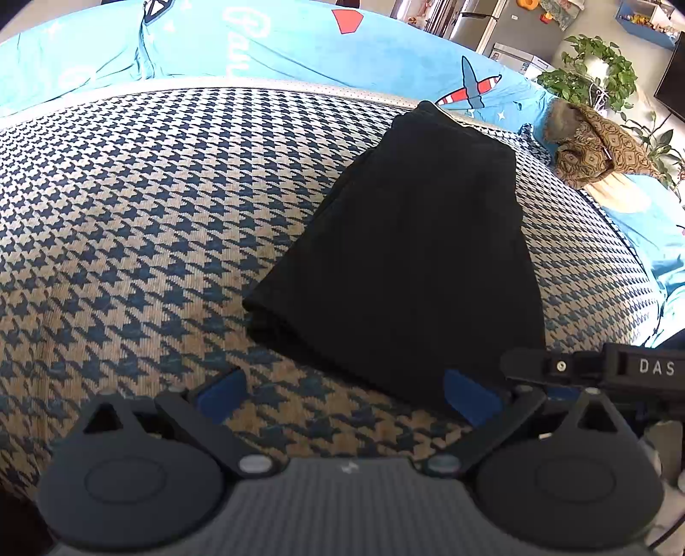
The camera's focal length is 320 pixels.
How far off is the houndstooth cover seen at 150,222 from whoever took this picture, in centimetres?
20.0 centimetres
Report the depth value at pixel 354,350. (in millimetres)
169 millimetres
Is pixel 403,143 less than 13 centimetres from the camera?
No
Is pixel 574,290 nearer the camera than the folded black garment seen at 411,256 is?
No
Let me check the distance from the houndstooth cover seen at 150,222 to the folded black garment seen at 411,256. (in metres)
0.197 metres
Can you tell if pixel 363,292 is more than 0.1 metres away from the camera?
Yes
